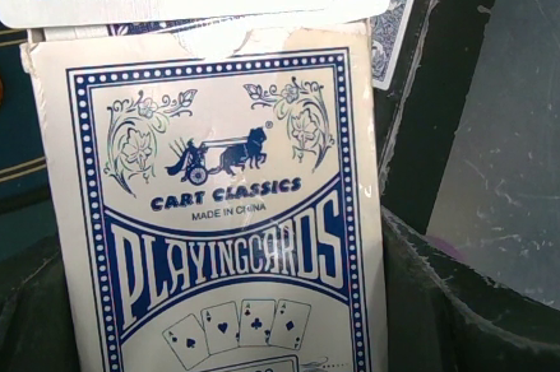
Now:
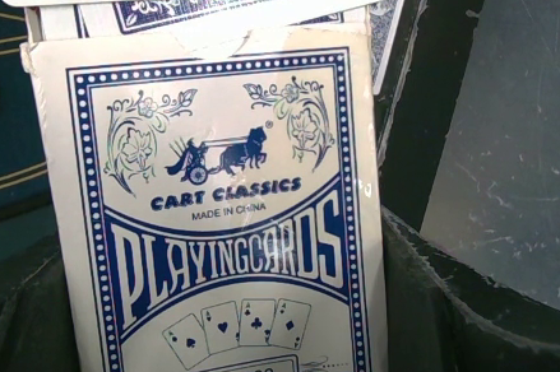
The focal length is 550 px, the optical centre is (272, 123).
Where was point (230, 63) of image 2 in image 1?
moved
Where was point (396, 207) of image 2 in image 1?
[397, 206]
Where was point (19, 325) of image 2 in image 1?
on the gripper
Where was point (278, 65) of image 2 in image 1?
moved
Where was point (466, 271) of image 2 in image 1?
on the gripper
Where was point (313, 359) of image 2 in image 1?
on the gripper
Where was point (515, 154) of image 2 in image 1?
[525, 152]
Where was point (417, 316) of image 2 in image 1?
on the gripper
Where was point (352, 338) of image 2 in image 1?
on the gripper
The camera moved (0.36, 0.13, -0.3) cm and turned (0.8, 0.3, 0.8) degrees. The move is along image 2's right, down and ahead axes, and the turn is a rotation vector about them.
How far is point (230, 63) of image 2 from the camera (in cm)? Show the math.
Same point in image 1: it moved, so can't triangulate
Depth ≈ 10.3 cm
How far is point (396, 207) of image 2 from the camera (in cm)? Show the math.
Same point in image 1: (397, 206)
Lens distortion: small
Without the rotation = (397, 206) rotated by (-0.8, -0.3, -0.8) degrees = (395, 212)
Disparity in y = 212 - 207 = 5 px, too small to triangulate
Depth ≈ 39.6 cm
